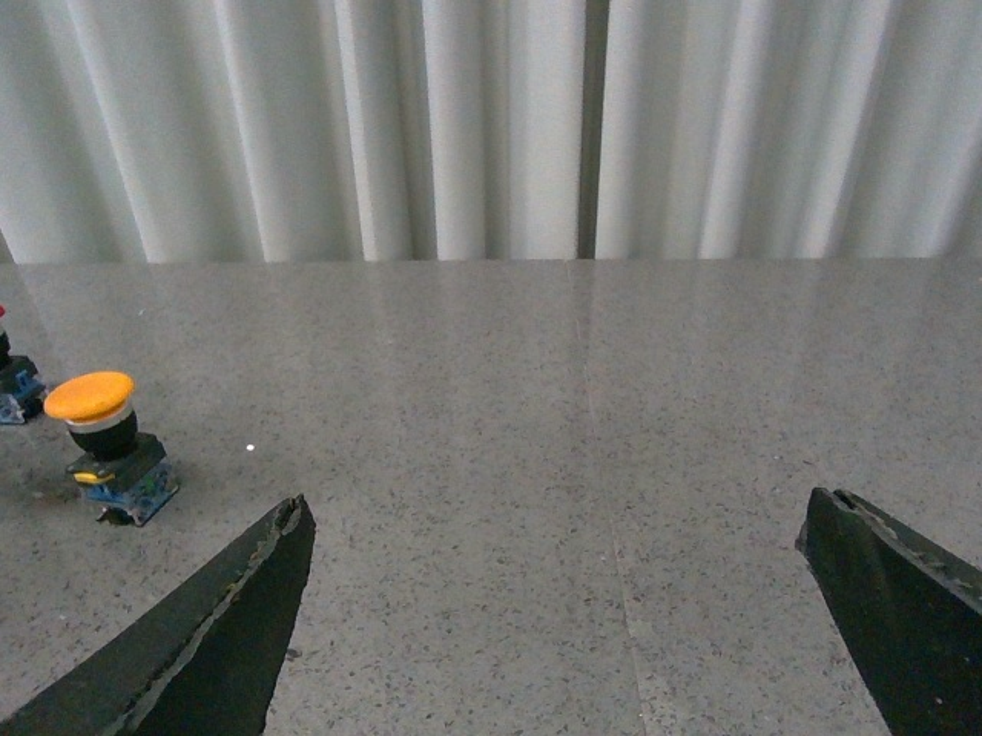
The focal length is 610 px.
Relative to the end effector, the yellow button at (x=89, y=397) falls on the left.
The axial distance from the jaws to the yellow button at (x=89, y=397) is 17.4 centimetres.
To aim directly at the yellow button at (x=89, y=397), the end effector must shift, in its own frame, down.
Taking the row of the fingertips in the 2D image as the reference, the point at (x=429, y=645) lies below it.
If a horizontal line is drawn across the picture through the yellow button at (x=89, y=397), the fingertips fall below it.
